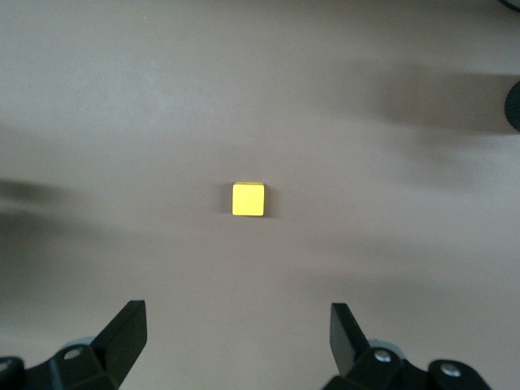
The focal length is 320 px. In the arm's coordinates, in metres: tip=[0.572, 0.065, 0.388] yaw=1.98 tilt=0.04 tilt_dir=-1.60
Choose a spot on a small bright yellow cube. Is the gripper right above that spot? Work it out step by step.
Small bright yellow cube: at (249, 200)
Where the gripper would land: (261, 213)
Error right in the picture ≈ -0.019 m
Error up in the picture ≈ 0.021 m
Picture right, in the arm's axes = (cos(yaw), sin(yaw)) = (cos(1.98), sin(1.98)) = (-0.398, 0.917)
Picture up, in the arm's axes = (-sin(yaw), cos(yaw)) = (-0.917, -0.398)
Move = error right × picture right + error up × picture up = -0.019 × (-0.398, 0.917) + 0.021 × (-0.917, -0.398) = (-0.012, -0.026) m
Target = tip + move = (0.572, 0.065) + (-0.012, -0.026) = (0.560, 0.039) m
Distance to move = √((-0.012)² + (-0.026)²) = 0.029 m
Lined up (within 0.02 m)? 0.029 ≥ 0.02, so no
